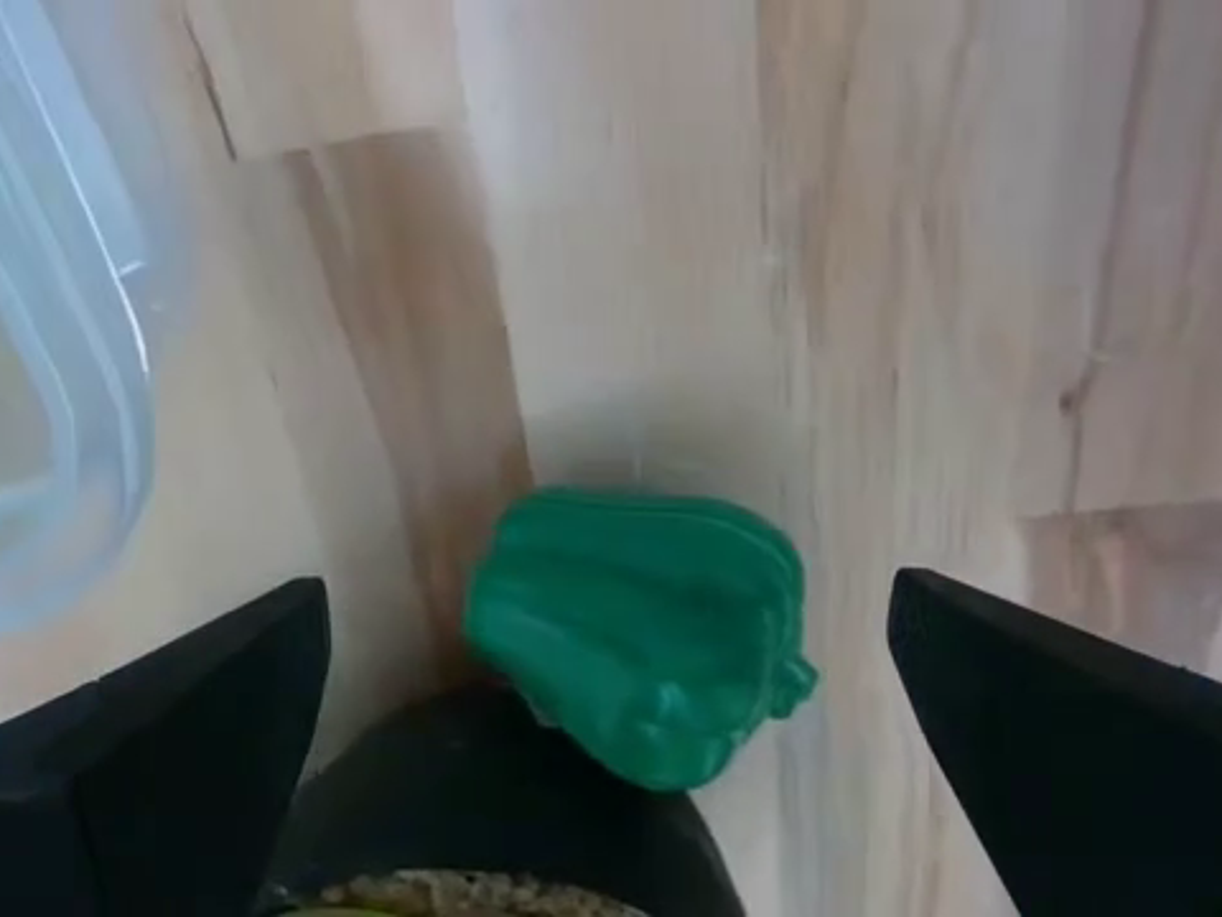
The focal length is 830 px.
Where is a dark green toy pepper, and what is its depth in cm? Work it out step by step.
Position in the image: (645, 632)
Edges: (503, 514), (788, 715)
Size in the image = √((788 − 503)² + (715 − 514)²) = 349 px
Actual size ≈ 5.7 cm
Distance = focal length × actual size / size in the image = 830 × 5.7 / 349 = 13.6 cm
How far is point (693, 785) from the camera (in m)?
0.131
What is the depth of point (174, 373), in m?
0.148
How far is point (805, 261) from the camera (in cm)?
13.4
